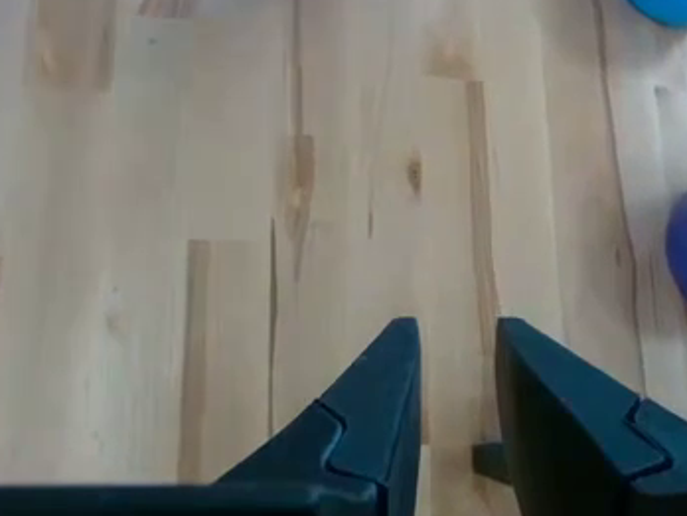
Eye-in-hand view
Please tell me the depth of the surface at (220, 206) as seen from the camera.
[A] 35.9 cm [B] 19.4 cm
A
Need the closer of the surface at (524, 218) and the surface at (387, 400) to the camera.
[A] the surface at (524, 218) [B] the surface at (387, 400)
B
Please determine whether the surface at (79, 6) is closer to the camera than the surface at (597, 513).
[A] Yes [B] No
B
Please report the distance between the lens and the surface at (281, 42).
[A] 63.1 cm [B] 14.3 cm [C] 38.5 cm [D] 23.5 cm
C
